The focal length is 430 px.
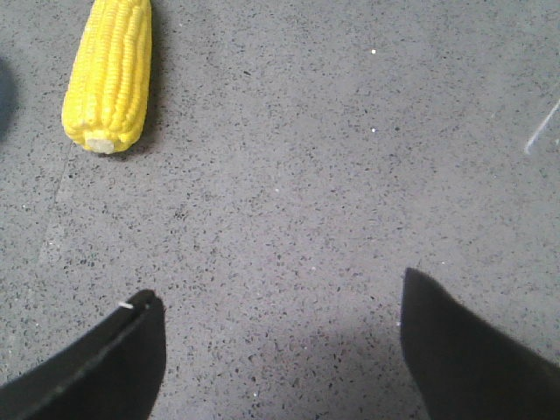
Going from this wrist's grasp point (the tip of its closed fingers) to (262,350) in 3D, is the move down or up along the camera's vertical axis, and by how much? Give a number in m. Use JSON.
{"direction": "down", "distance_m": 0.052}

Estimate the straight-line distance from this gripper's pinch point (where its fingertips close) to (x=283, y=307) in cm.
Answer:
14.1

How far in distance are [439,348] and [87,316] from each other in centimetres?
21.7

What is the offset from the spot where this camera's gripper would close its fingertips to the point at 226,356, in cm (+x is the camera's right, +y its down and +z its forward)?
(-3.1, 5.5, 12.4)

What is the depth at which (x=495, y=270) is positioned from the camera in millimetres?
266

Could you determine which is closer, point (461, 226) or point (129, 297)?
point (129, 297)

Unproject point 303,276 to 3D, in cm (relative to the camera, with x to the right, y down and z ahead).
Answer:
(1.6, 4.7, 26.3)

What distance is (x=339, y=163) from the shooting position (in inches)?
11.98

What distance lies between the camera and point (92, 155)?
0.307 metres

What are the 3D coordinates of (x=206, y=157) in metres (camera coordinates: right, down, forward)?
(-0.051, -0.030, 0.307)

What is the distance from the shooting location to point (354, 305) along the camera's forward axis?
0.255m

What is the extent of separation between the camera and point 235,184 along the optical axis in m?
0.295

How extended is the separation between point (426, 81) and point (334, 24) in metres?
0.096

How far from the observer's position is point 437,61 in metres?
0.354

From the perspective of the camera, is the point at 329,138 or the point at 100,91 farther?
the point at 329,138

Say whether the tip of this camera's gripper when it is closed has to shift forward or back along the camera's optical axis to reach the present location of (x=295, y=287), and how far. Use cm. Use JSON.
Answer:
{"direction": "forward", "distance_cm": 14.3}

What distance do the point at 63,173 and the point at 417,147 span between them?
0.250m

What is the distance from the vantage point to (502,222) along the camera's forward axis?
0.282 m

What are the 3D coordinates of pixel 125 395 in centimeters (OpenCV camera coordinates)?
(-3.2, 4.1, 9.1)

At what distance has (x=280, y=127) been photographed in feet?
1.050

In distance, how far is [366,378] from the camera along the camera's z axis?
0.235 metres

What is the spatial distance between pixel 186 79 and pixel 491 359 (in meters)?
0.315

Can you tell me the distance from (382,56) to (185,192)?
19.8 centimetres

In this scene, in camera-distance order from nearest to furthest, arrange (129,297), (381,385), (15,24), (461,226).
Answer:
(381,385)
(129,297)
(461,226)
(15,24)

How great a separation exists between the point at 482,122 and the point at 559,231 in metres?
0.093

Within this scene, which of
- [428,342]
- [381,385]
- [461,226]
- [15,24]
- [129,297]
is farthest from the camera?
[15,24]

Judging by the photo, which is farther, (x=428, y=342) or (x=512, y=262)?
(x=512, y=262)
